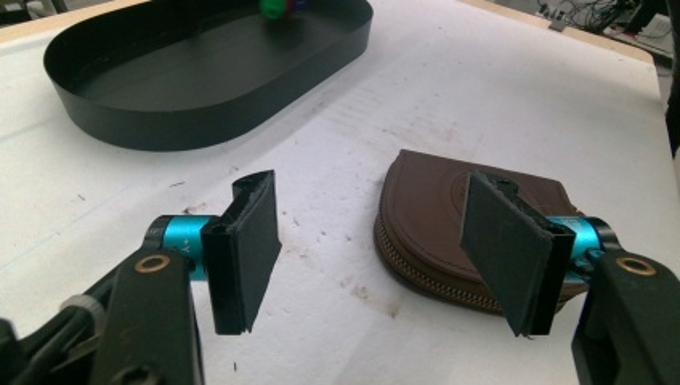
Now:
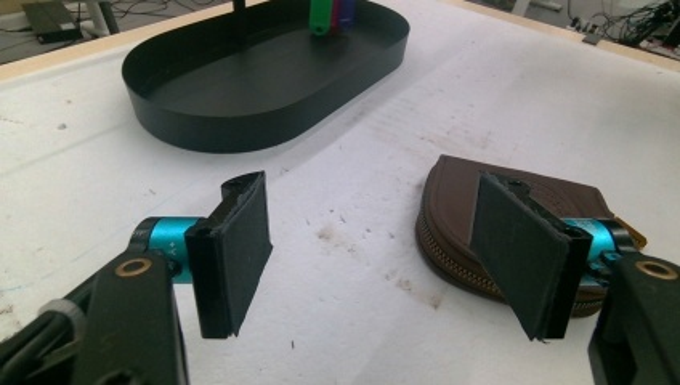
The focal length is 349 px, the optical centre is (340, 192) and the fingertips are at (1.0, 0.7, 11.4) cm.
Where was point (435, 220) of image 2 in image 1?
[391, 219]
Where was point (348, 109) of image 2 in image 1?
[307, 100]
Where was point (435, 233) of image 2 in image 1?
[391, 235]
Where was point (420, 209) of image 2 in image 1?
[379, 208]
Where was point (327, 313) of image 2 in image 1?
[276, 328]
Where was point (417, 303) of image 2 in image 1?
[374, 312]
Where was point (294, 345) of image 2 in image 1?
[236, 367]
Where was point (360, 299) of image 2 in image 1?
[311, 310]
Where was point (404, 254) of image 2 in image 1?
[361, 258]
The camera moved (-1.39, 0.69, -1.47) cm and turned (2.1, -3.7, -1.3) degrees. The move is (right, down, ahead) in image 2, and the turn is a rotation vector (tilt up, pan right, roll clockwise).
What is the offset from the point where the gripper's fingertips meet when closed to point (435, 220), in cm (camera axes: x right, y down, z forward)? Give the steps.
Match in image 1: (391, 219)
Lens distortion: small
Corrected for the turn = (391, 219) rotated by (-2.1, 3.7, 1.3) degrees = (414, 234)
Disparity in x = 414 - 435 = -21 px
Pixels from centre = 414 - 340 = 74 px
Depth = (focal length * move right - pixels from centre * move ahead) / disparity = (349 * (-1.39) - 74 * (-1.47)) / (-21) = (-485.11 - (-108.78)) / (-21) = -376.33 / (-21) = 17.9 cm
Right of the camera = (x - centre x) * depth / focal length = (435 - 340) * 17.9 / 349 = 4.9 cm
Down from the camera = (y - centre y) * depth / focal length = (220 - 192) * 17.9 / 349 = 1.4 cm
Offset = (right, down, depth) - fingertips = (4.9, 1.4, 17.9) - (1.0, 0.7, 11.4) = (3.9, 0.7, 6.5) cm
Between the fingers? no
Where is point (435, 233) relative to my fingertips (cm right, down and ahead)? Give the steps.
Match in image 1: (391, 235)
Lens distortion: small
Corrected for the turn = (391, 235) rotated by (-2.1, 3.7, 1.3) degrees = (413, 250)
Disparity in x = 413 - 435 = -22 px
Pixels from centre = 413 - 340 = 73 px
Depth = (focal length * move right - pixels from centre * move ahead) / disparity = (349 * (-1.39) - 73 * (-1.47)) / (-22) = (-485.11 - (-107.31)) / (-22) = -377.8 / (-22) = 17.2 cm
Right of the camera = (x - centre x) * depth / focal length = (435 - 340) * 17.2 / 349 = 4.7 cm
Down from the camera = (y - centre y) * depth / focal length = (233 - 192) * 17.2 / 349 = 2.0 cm
Offset = (right, down, depth) - fingertips = (4.7, 2.0, 17.2) - (1.0, 0.7, 11.4) = (3.7, 1.3, 5.8) cm
Between the fingers? no
